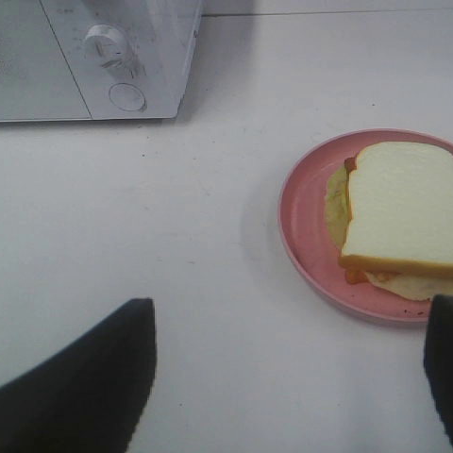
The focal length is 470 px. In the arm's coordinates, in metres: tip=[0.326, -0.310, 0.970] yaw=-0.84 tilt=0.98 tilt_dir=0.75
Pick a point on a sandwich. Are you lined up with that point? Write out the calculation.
Sandwich: pixel (410, 209)
Going straight down, the gripper lands: below the image
Error right in the image ≈ 0.098 m
Error up in the image ≈ 0.177 m
Image right, in the arm's axes = (cos(yaw), sin(yaw)) = (cos(-0.84), sin(-0.84)) = (0.667, -0.745)
Image up, in the arm's axes = (-sin(yaw), cos(yaw)) = (0.745, 0.667)
Move = error right * image right + error up * image up = 0.098 * (0.667, -0.745) + 0.177 * (0.745, 0.667) = (0.197, 0.045) m
Target = tip + move = (0.326, -0.310) + (0.197, 0.045) = (0.523, -0.265) m
Distance to move = sqrt(0.197^2 + 0.045^2) = 0.202 m
Lined up (within 0.02 m)? 0.202 >= 0.02, so no
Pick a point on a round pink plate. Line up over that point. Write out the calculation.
Round pink plate: pixel (305, 212)
Going straight down, the gripper lands: below the image
Error right in the image ≈ 0.014 m
Error up in the image ≈ 0.205 m
Image right, in the arm's axes = (cos(yaw), sin(yaw)) = (cos(-0.84), sin(-0.84)) = (0.667, -0.745)
Image up, in the arm's axes = (-sin(yaw), cos(yaw)) = (0.745, 0.667)
Move = error right * image right + error up * image up = 0.014 * (0.667, -0.745) + 0.205 * (0.745, 0.667) = (0.162, 0.126) m
Target = tip + move = (0.326, -0.310) + (0.162, 0.126) = (0.488, -0.184) m
Distance to move = sqrt(0.162^2 + 0.126^2) = 0.205 m
Lined up already (within 0.02 m)? 0.205 >= 0.02, so no
